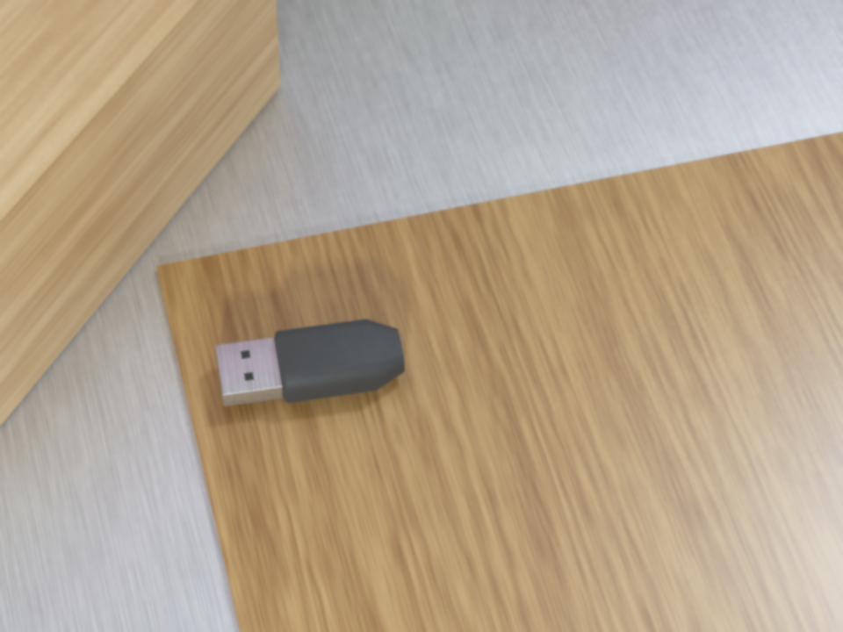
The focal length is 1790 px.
The real-world distance between point <746, 62> and the plug at <311, 362> is approximately thirteen centimetres.
The z-distance from the camera to the plug at <311, 362> is thirty-five centimetres.
The direct distance between point <273, 623> and point <279, 14> works out to sixteen centimetres.
The z-distance from the camera to point <270, 203> is thirty-nine centimetres.
The camera sees point <746, 62> at a depth of forty-two centimetres.
The distance of point <270, 203> from point <46, 125> is about seven centimetres.
